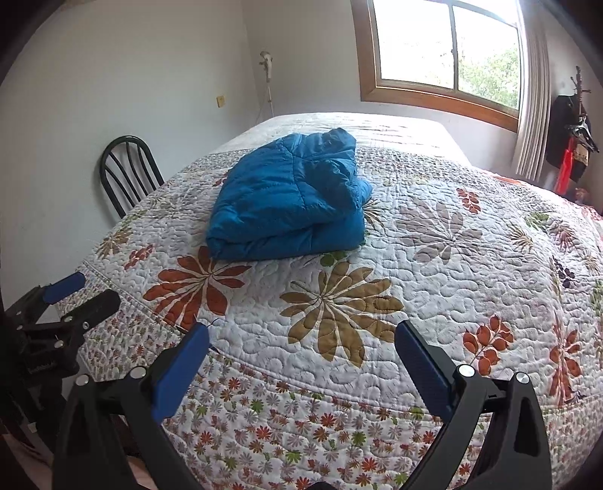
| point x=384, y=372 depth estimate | 19cm |
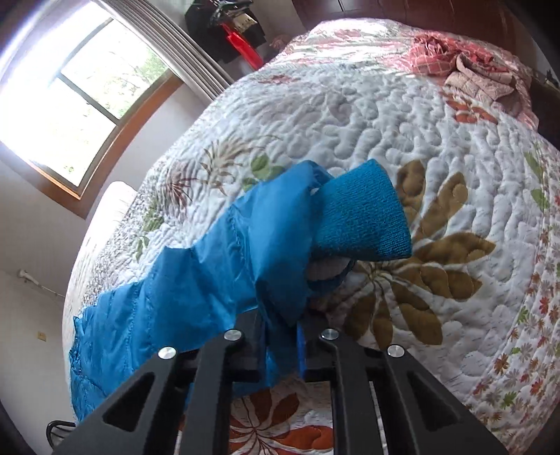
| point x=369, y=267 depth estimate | 13cm |
